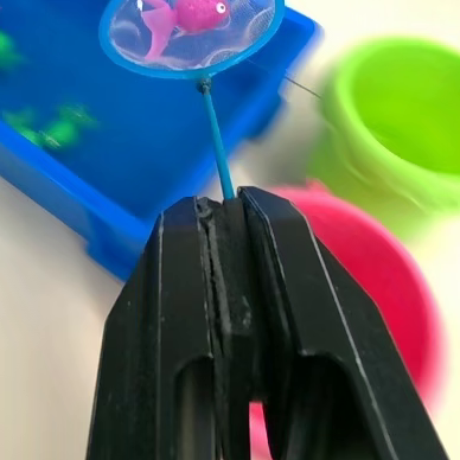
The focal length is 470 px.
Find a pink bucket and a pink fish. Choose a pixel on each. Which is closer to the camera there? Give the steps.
Pink bucket: pixel (383, 267), depth ≈ 21.7 cm
Pink fish: pixel (198, 11), depth ≈ 19.4 cm
Comparison: 19.4 < 21.7
Answer: pink fish
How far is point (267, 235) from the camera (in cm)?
7.1
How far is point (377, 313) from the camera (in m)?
0.062
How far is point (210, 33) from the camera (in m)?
0.189
